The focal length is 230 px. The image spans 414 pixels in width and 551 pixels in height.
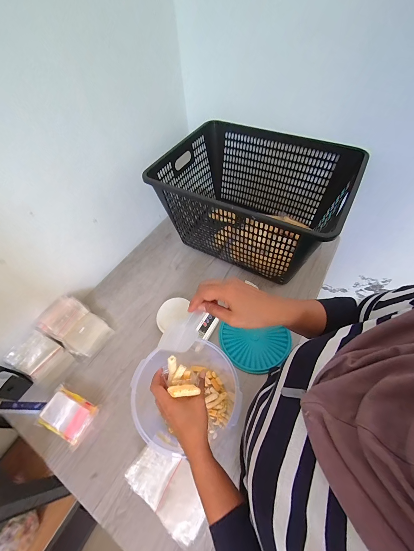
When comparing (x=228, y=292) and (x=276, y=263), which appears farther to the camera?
(x=276, y=263)

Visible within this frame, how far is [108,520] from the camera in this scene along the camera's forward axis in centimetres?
49.1

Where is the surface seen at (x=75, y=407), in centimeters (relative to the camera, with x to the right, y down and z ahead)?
(-32.3, 32.5, 56.3)

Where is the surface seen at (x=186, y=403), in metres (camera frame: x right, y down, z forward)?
(-0.035, 0.220, 0.392)

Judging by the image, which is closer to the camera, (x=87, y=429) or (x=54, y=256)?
(x=87, y=429)

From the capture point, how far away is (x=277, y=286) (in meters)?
0.795

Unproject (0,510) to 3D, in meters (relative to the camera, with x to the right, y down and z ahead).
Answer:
(-0.388, 0.441, 0.430)

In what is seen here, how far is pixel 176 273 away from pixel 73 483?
1.996 ft

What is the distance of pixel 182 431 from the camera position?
0.367 metres

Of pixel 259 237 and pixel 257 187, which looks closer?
pixel 259 237

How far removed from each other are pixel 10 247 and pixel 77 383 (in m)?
0.396

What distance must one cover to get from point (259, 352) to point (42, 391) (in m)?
0.606

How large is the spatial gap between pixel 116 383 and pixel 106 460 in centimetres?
16.9

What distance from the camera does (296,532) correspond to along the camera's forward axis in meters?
0.190

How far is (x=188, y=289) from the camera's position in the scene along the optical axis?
0.805 meters

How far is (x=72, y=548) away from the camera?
0.972m

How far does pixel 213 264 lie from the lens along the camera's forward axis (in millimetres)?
841

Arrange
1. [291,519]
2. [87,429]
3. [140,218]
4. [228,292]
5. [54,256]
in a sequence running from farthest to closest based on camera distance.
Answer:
[140,218]
[54,256]
[87,429]
[228,292]
[291,519]

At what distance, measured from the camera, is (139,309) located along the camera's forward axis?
30.21 inches

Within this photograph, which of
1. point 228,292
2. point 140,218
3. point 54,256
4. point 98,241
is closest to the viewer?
point 228,292

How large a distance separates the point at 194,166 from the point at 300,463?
887mm

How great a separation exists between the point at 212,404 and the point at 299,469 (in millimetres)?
407

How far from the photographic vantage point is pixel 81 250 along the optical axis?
724mm
